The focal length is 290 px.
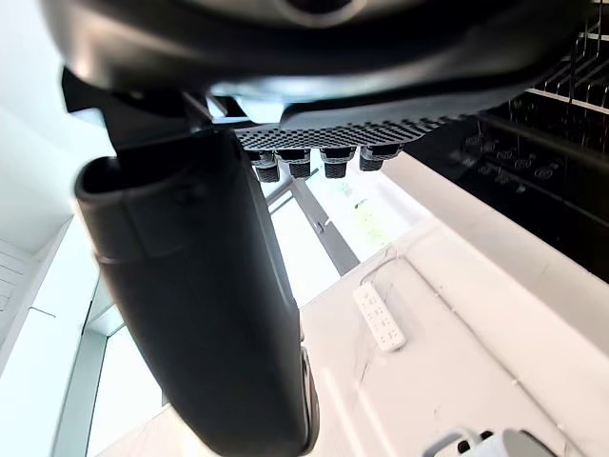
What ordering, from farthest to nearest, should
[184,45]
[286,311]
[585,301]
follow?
[585,301]
[286,311]
[184,45]

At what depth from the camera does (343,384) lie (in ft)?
2.595

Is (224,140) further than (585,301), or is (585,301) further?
(585,301)

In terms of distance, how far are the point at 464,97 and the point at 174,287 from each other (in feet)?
0.198

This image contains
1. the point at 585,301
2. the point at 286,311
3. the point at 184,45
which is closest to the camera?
the point at 184,45

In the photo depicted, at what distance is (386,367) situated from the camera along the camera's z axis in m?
0.749

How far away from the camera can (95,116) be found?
4.8 centimetres

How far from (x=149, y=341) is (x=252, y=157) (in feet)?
0.258

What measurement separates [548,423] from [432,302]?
0.320m

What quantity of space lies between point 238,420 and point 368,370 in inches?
31.50

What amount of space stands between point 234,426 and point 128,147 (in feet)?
0.204

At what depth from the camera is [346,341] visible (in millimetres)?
854

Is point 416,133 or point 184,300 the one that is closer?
point 184,300

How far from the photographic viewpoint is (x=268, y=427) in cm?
6.8

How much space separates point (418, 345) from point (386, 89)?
0.799 meters

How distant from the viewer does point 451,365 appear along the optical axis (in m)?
0.672

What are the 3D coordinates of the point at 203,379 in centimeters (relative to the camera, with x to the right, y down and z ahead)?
(-2.2, 3.0, 5.8)

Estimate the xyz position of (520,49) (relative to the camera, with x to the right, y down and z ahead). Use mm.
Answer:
(31, -27, 42)

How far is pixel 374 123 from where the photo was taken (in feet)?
0.216

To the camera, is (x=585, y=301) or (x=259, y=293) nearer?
(x=259, y=293)

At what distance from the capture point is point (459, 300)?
2.288ft

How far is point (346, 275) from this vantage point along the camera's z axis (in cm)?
98.6

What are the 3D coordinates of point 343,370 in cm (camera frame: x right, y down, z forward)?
(9.5, 39.3, 81.3)
